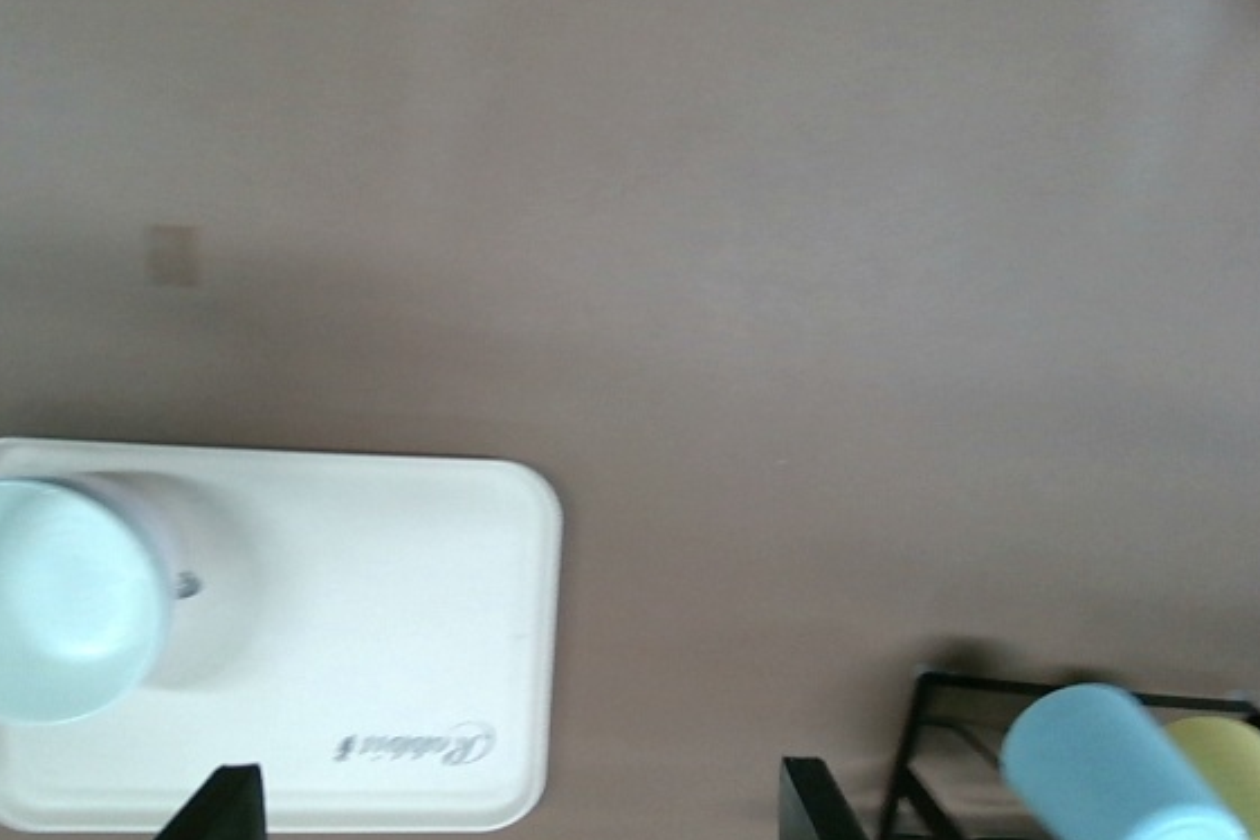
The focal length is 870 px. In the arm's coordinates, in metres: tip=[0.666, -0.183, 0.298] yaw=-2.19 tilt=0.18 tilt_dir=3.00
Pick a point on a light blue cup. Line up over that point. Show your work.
Light blue cup: at (1092, 762)
Where the gripper would land: (513, 425)
Error right in the image ~ 0.253 m
Error up in the image ~ -0.134 m
Image right, in the arm's axes = (cos(yaw), sin(yaw)) = (cos(-2.19), sin(-2.19)) = (-0.580, -0.814)
Image up, in the arm's axes = (-sin(yaw), cos(yaw)) = (0.814, -0.580)
Move = error right * image right + error up * image up = 0.253 * (-0.580, -0.814) + (-0.134) * (0.814, -0.580) = (-0.256, -0.128) m
New position = tip + move = (0.666, -0.183) + (-0.256, -0.128) = (0.410, -0.311) m
Length of the move = sqrt((-0.256)**2 + (-0.128)**2) = 0.286 m
Already lined up (within 0.02 m)? 0.286 >= 0.02, so no
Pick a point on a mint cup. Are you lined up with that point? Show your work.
Mint cup: at (28, 594)
Where the gripper would land: (513, 425)
Error right in the image ~ -0.248 m
Error up in the image ~ -0.075 m
Image right, in the arm's axes = (cos(yaw), sin(yaw)) = (cos(-2.19), sin(-2.19)) = (-0.580, -0.814)
Image up, in the arm's axes = (-sin(yaw), cos(yaw)) = (0.814, -0.580)
Move = error right * image right + error up * image up = -0.248 * (-0.580, -0.814) + (-0.075) * (0.814, -0.580) = (0.083, 0.245) m
New position = tip + move = (0.666, -0.183) + (0.083, 0.245) = (0.749, 0.062) m
Length of the move = sqrt(0.083**2 + 0.245**2) = 0.259 m
Lined up (within 0.02 m)? 0.259 >= 0.02, so no
